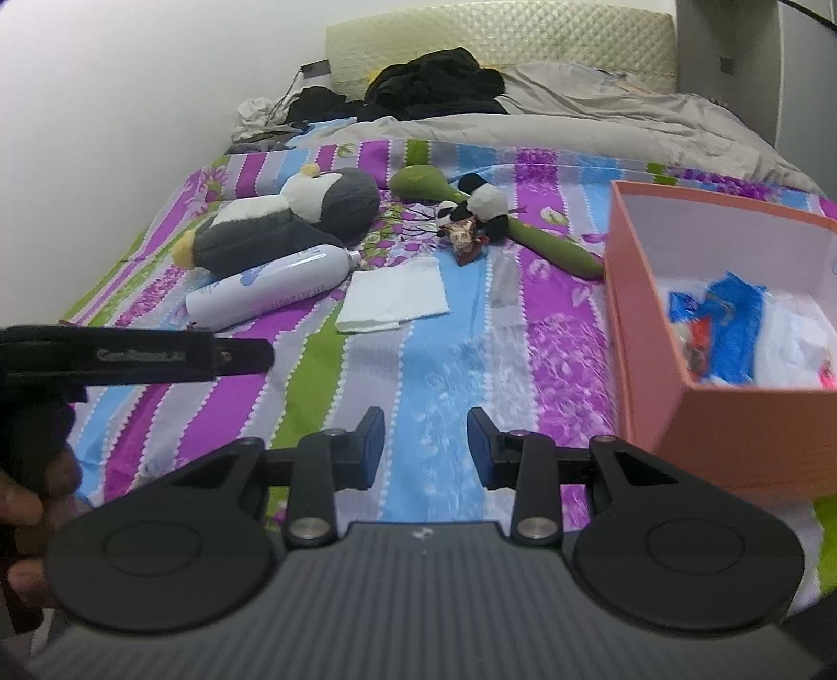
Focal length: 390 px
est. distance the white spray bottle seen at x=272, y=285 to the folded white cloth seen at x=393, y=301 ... 154 mm
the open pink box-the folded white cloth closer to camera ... the open pink box
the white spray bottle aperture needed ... 59 mm
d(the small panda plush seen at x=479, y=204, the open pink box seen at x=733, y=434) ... 422 mm
